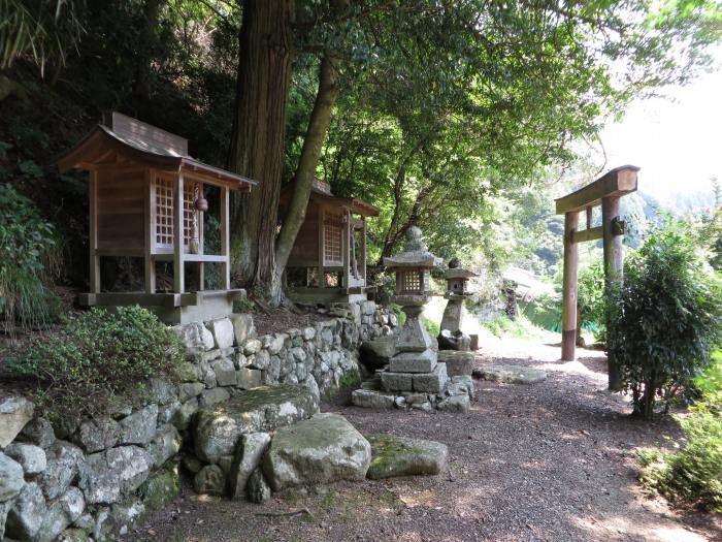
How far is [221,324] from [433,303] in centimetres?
1237

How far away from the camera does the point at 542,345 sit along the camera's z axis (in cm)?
1302

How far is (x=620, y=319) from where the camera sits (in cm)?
582

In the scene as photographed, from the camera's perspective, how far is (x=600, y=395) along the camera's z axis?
695 centimetres

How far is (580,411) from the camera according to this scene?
20.0ft

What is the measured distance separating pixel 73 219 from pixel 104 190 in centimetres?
118

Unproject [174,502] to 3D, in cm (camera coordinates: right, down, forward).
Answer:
(-140, 173, 348)

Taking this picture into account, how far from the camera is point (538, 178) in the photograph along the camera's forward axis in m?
12.9

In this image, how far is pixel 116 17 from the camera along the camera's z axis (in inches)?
254

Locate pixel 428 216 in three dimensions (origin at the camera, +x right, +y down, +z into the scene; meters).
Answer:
(1.76, -1.43, 12.10)

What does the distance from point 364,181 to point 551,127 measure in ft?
13.3

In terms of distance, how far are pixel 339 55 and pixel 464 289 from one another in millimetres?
6138

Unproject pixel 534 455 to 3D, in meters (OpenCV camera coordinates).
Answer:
(1.70, 1.80, 4.52)

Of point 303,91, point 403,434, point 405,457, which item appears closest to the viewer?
point 405,457

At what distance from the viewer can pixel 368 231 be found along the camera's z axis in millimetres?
12531

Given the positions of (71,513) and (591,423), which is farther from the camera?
(591,423)

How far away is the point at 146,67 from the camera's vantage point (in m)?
6.90

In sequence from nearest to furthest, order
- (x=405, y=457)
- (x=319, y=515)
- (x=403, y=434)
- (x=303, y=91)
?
(x=319, y=515) < (x=405, y=457) < (x=403, y=434) < (x=303, y=91)

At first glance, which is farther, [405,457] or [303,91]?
[303,91]

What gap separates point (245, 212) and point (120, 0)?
11.4 feet

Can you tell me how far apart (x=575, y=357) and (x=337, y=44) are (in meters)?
8.29

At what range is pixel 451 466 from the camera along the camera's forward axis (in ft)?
13.8

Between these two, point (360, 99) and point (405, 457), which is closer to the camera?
point (405, 457)
